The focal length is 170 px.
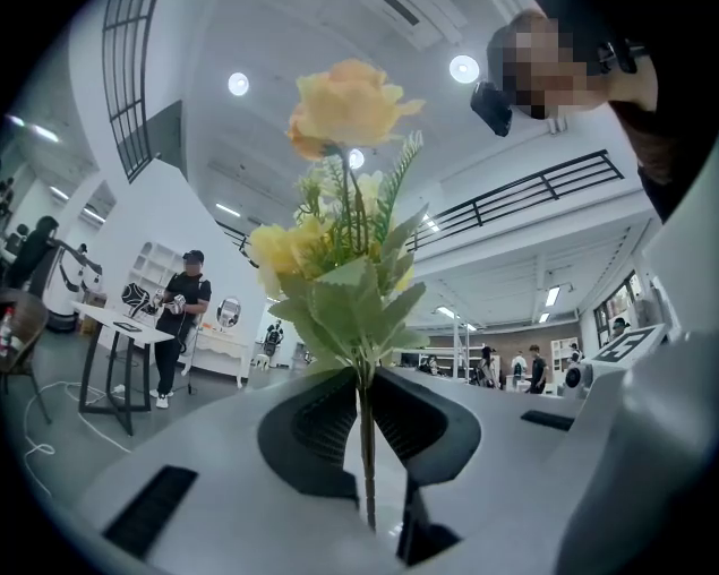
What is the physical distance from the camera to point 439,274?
8.807 ft

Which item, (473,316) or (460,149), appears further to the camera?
(473,316)

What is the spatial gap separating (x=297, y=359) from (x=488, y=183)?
7.424 m

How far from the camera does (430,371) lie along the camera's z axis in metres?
2.149

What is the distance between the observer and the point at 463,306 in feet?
13.633

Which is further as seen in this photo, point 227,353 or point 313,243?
point 227,353

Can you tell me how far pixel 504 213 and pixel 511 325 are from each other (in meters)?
5.192

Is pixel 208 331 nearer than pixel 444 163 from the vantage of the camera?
Yes

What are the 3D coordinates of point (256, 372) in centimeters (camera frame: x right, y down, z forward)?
(-249.4, 207.6, 354.6)

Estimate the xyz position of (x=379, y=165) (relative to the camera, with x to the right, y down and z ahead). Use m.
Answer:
(0.544, -3.310, 4.035)

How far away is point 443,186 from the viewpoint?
3.884m

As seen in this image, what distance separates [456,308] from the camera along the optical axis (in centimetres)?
430.1

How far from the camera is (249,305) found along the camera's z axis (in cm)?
302.4

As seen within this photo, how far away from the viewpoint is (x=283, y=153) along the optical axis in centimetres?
399.3

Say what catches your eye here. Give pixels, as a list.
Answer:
- thin green stem (366, 449)

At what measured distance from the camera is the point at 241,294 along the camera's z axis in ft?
9.636

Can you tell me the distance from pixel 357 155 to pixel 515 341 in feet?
25.476

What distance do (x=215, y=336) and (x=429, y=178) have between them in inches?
233.95
